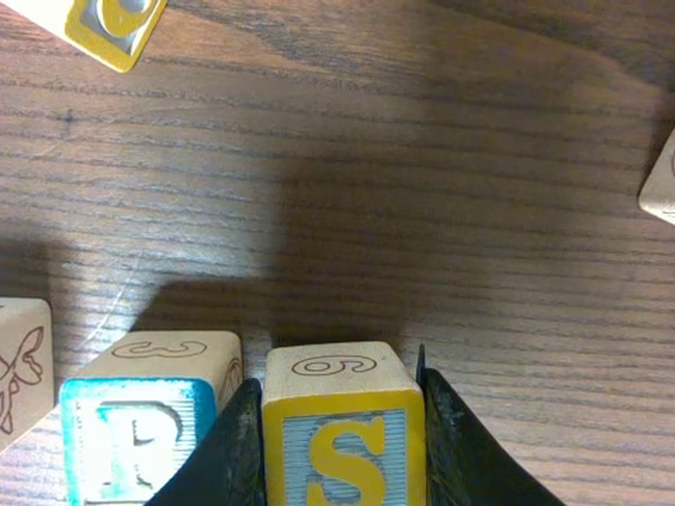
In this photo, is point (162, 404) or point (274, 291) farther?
point (274, 291)

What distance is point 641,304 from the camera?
0.118 metres

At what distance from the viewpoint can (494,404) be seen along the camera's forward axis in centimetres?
12.0

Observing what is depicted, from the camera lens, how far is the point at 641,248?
116 millimetres

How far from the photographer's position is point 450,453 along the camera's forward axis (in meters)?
0.068

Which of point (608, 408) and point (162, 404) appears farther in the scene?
point (608, 408)

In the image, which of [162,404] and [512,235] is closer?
[162,404]

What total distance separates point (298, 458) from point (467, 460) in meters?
0.033

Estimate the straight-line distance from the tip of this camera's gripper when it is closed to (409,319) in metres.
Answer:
0.034

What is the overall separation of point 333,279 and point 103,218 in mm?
58

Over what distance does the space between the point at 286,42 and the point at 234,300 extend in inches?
2.49

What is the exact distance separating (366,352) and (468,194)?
0.046 metres

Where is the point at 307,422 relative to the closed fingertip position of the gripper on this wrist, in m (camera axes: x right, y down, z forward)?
(-0.004, -0.004, -0.012)

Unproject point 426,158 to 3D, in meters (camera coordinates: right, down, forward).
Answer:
(0.022, -0.023, 0.111)

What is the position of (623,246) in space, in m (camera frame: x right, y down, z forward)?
(0.072, -0.002, 0.115)

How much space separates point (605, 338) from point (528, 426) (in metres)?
0.031

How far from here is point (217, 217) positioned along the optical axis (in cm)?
11.1

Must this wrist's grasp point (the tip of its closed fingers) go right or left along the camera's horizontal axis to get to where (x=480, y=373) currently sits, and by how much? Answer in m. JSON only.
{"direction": "right", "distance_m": 0.038}

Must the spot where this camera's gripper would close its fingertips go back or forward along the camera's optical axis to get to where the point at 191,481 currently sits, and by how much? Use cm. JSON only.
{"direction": "back", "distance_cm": 3.6}

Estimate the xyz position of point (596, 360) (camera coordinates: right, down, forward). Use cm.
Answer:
(6.8, 2.8, 11.9)

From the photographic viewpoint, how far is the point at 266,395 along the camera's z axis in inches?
3.37

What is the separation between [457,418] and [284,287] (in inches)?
2.17

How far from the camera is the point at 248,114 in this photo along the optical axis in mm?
108

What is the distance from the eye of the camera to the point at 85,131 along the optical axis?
0.353ft

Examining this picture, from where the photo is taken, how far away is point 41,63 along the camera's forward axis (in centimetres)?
10.5
